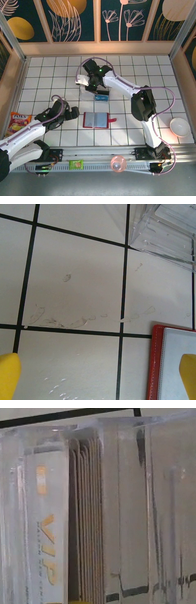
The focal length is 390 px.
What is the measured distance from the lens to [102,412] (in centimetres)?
20.3

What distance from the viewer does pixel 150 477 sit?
20.9cm

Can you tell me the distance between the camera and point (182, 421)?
0.216m

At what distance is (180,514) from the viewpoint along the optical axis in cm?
21.9

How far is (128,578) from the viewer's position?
0.699ft

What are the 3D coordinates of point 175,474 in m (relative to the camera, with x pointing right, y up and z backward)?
(0.041, 0.017, -0.215)

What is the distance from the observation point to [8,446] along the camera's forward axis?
191mm

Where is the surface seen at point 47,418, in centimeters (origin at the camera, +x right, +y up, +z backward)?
(-2.6, 4.5, -19.6)

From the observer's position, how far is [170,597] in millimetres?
222

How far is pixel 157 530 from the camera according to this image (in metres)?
0.215

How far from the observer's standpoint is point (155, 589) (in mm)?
219

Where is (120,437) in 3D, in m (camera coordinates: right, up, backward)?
(0.012, 0.036, -0.204)
